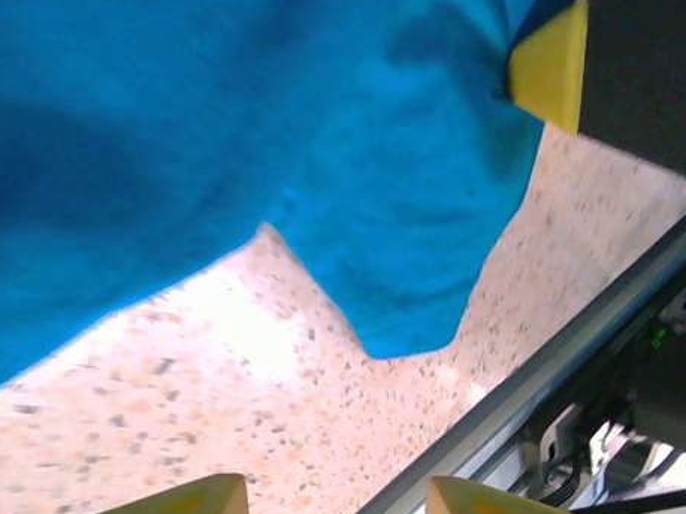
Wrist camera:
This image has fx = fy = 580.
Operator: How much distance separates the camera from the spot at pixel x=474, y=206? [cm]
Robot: 21 centimeters
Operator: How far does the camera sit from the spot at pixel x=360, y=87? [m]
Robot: 0.17 meters
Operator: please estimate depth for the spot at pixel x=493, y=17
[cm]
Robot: 19 centimeters
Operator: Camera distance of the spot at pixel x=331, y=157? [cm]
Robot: 17 centimeters
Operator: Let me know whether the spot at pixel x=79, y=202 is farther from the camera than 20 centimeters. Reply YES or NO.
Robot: NO
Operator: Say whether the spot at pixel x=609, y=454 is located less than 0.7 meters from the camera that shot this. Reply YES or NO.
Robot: YES
